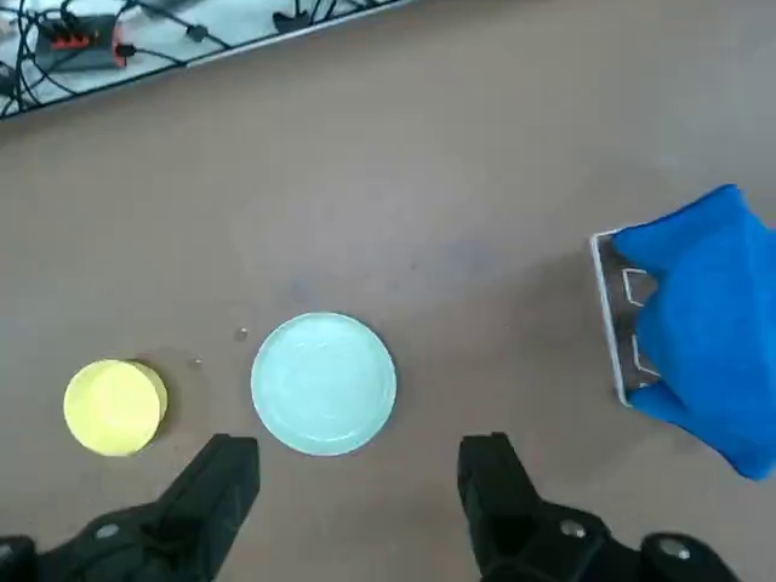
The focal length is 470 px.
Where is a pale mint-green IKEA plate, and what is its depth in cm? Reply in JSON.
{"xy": [324, 383], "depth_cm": 61.1}
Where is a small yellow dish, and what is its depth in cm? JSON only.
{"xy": [115, 406], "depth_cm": 61.1}
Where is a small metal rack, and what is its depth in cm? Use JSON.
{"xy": [609, 320], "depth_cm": 60.4}
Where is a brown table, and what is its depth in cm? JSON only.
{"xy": [400, 159], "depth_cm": 59.2}
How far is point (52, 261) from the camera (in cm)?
60.3
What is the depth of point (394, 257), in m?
0.601
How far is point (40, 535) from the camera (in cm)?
63.0
